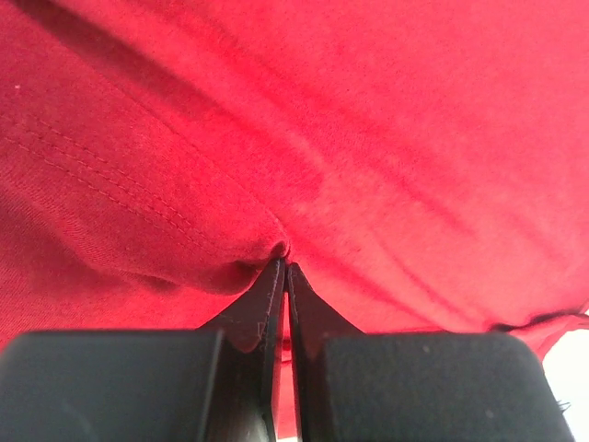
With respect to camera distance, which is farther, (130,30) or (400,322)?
(400,322)

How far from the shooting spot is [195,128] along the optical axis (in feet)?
0.398

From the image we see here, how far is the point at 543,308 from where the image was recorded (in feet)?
1.091

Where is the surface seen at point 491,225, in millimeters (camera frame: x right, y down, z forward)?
(125, 0, 219)

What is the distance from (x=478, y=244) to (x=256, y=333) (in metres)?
0.198

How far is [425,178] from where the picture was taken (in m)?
0.175

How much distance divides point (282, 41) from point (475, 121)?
4.14 inches

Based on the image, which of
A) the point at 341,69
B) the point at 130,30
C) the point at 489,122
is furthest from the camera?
the point at 489,122

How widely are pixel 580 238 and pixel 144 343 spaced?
349 millimetres

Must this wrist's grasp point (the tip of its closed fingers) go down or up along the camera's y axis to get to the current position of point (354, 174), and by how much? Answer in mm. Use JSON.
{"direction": "up", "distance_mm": 40}

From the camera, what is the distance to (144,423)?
0.029 m

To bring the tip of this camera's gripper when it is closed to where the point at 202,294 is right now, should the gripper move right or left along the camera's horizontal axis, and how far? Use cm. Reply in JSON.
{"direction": "left", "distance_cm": 3.7}

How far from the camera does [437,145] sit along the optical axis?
166 millimetres

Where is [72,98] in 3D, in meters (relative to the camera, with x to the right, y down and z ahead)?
(-0.061, -0.036, 0.102)

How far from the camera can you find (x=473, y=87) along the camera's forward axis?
157 millimetres

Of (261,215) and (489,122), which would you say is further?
(489,122)

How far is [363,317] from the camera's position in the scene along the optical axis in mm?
218

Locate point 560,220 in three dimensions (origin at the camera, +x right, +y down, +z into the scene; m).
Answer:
(0.194, -0.003, 0.252)

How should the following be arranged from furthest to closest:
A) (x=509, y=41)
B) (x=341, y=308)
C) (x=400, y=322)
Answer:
(x=400, y=322) → (x=341, y=308) → (x=509, y=41)

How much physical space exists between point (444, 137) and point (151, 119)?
0.127 metres

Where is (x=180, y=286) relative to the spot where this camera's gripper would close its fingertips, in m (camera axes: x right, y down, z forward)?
(-0.045, 0.009, 0.008)

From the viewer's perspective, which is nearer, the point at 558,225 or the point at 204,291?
the point at 204,291

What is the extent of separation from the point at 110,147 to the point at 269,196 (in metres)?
0.059

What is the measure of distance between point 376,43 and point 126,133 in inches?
3.61

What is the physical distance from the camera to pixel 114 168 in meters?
0.114

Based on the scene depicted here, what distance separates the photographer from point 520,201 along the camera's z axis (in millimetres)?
218

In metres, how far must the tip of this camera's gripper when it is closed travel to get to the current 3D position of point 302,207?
0.026
